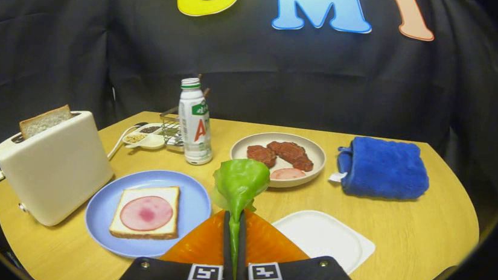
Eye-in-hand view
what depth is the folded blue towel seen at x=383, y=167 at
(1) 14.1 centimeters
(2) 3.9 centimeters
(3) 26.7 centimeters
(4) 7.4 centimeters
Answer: 3
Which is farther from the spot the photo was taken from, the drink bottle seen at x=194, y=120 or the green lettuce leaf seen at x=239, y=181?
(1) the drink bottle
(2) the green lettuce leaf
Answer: 1
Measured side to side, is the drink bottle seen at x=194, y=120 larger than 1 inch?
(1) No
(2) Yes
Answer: 2
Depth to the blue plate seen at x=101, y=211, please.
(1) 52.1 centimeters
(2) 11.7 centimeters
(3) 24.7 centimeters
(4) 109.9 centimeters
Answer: 3
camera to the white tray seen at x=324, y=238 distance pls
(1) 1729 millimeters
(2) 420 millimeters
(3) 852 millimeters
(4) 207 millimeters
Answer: 4
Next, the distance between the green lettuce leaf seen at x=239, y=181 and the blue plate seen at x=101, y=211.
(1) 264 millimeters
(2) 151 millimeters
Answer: 1
